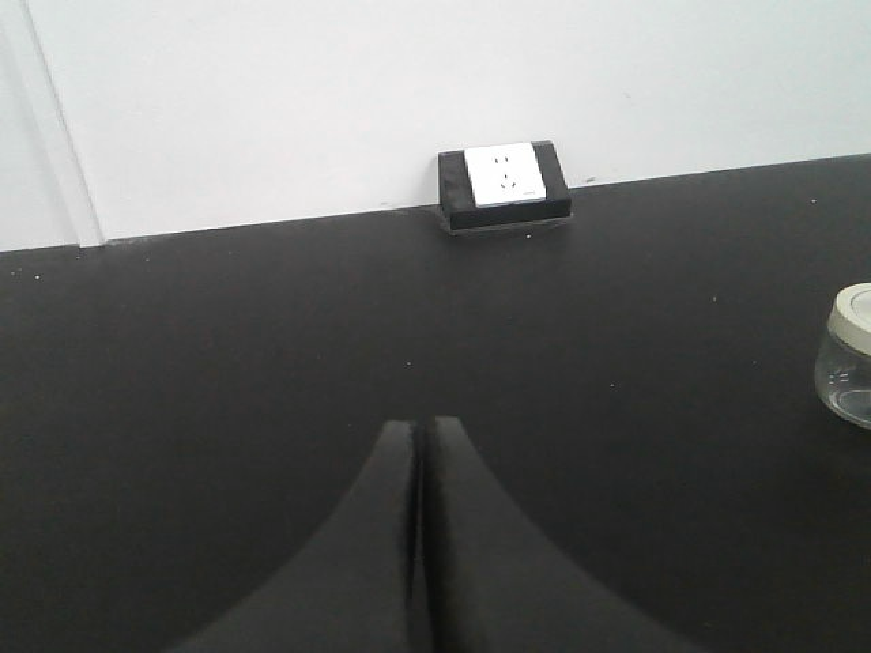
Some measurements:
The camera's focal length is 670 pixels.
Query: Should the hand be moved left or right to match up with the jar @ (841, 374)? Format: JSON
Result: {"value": "right"}
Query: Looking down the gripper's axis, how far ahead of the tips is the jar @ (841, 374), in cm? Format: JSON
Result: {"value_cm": 29.6}
